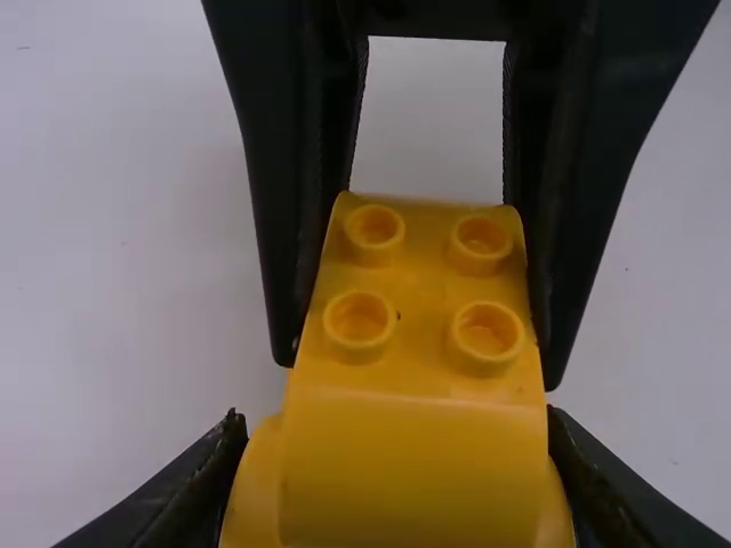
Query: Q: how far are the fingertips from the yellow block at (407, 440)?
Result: It measures 4.0 centimeters.
